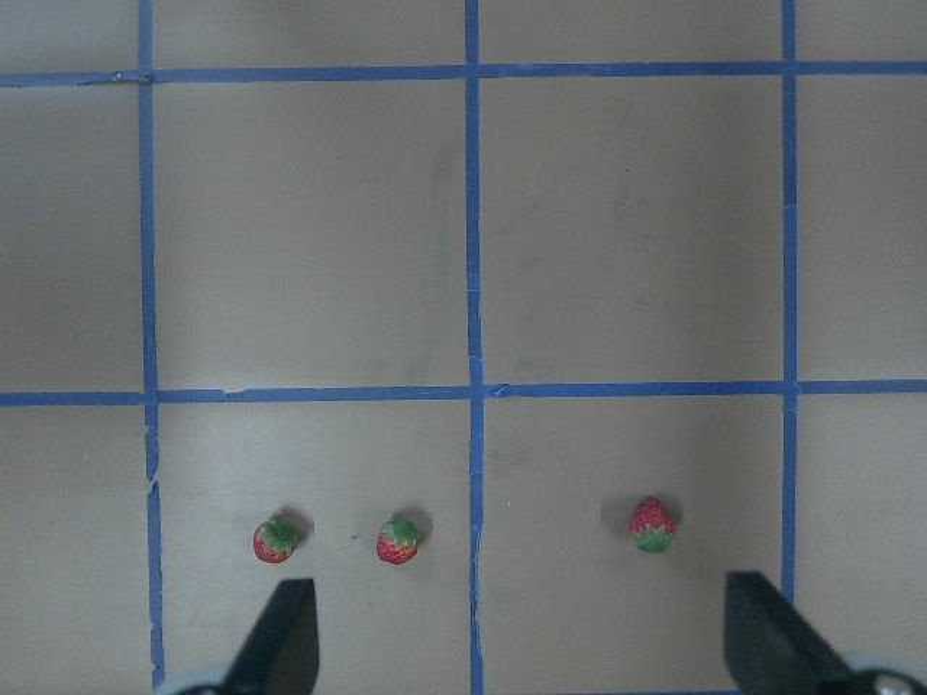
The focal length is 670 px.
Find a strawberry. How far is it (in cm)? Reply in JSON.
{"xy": [652, 527], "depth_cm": 48.4}
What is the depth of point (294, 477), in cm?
50.7
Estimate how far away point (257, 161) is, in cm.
49.7
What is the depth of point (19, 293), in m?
0.499
